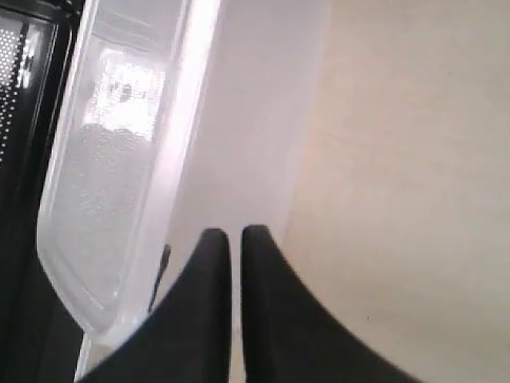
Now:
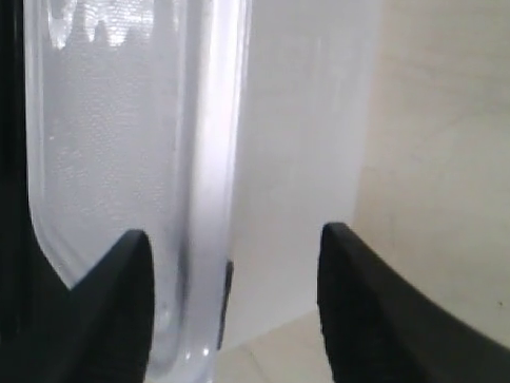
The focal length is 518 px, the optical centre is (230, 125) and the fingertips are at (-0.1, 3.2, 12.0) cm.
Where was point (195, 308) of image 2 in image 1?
[134, 278]
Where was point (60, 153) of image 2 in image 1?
[71, 175]
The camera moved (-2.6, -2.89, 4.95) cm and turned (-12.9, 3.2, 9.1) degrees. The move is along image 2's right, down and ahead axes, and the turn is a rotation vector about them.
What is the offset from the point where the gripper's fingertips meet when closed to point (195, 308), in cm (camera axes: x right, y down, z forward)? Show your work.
Same point in image 1: (134, 278)
Lens distortion: small
Corrected for the turn = (134, 278) rotated by (12.9, -3.2, -9.1) degrees = (124, 173)
Shift in y = 173 - 308 = -135 px
Pixels from centre = 173 - 125 = 48 px
Depth = (focal length * move down - pixels from centre * move ahead) / shift = (518 * (-2.89) - 48 * 4.95) / (-135) = (-1497.02 - 237.6) / (-135) = -1734.62 / (-135) = 12.8 cm
Right of the camera = (x - centre x) * depth / focal length = (195 - 230) * 12.8 / 518 = -0.9 cm
Down from the camera = (y - centre y) * depth / focal length = (308 - 125) * 12.8 / 518 = 4.5 cm
Offset = (right, down, depth) - fingertips = (-0.9, 4.5, 12.8) - (-0.1, 3.2, 12.0) = (-0.8, 1.3, 0.8) cm
Between the fingers? maybe
